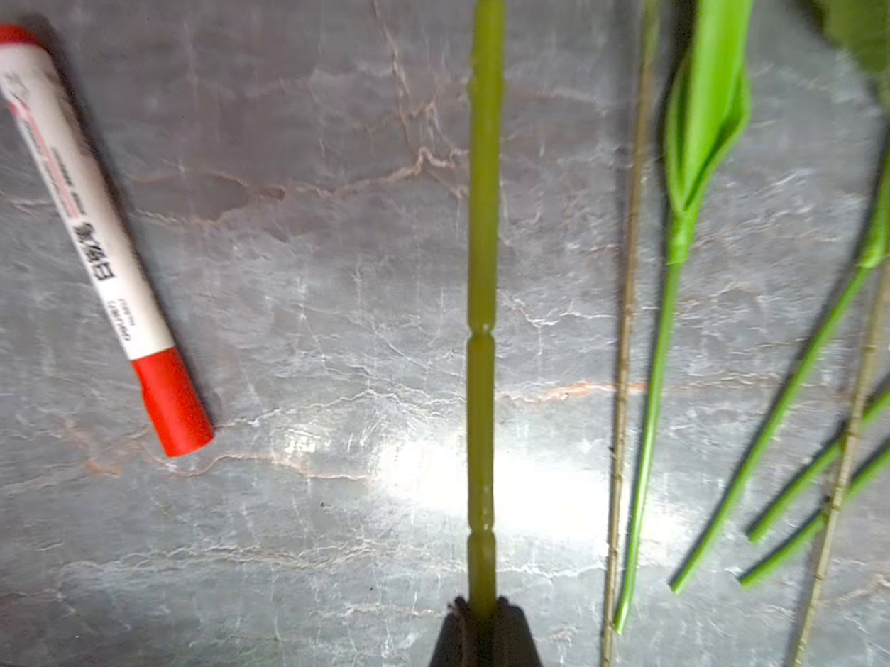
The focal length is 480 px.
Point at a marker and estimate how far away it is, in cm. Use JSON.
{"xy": [18, 60], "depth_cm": 15.3}
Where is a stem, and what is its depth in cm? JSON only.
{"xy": [671, 267], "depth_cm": 19.4}
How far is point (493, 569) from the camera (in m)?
0.105
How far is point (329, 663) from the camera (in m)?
0.229
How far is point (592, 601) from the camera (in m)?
0.231
